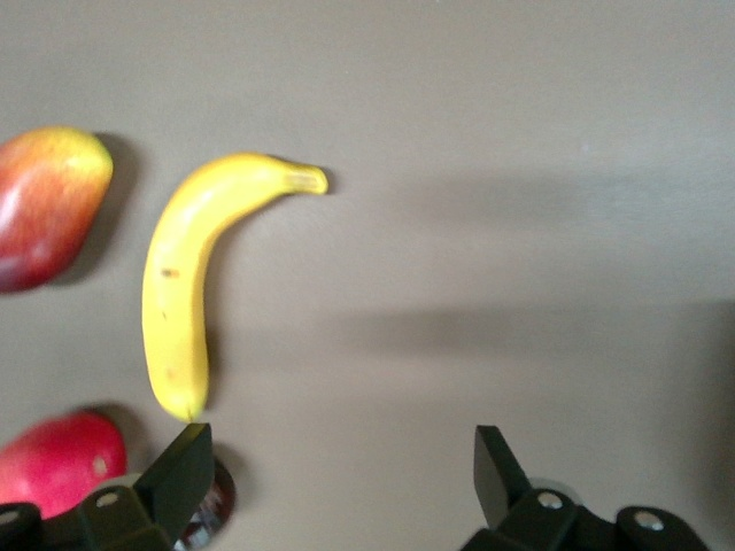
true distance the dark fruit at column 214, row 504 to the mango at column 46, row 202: 21.2 cm
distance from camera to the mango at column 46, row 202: 25.4 cm
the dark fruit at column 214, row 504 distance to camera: 28.8 cm
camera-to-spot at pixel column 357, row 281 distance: 30.3 cm
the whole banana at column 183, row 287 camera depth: 27.2 cm
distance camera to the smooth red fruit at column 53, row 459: 27.0 cm
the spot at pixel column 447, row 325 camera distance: 30.6 cm
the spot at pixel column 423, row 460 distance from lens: 32.2 cm
